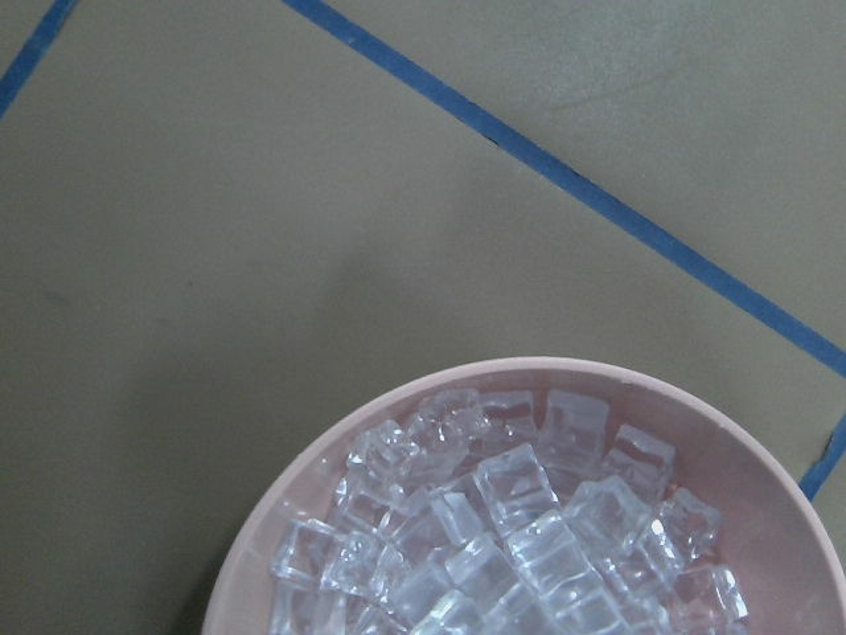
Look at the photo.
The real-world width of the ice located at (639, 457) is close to 2.5 cm.
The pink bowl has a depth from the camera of 20.8 cm.
